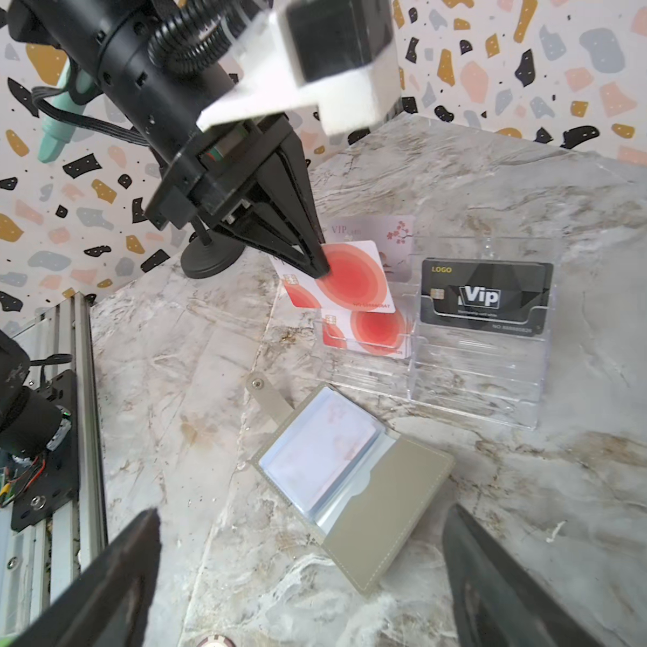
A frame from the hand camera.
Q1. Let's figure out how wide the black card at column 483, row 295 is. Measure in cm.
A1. 5 cm

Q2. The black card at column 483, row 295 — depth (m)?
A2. 0.29 m

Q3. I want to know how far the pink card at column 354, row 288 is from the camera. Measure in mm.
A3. 267 mm

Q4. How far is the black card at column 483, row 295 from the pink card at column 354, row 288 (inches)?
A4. 4 in

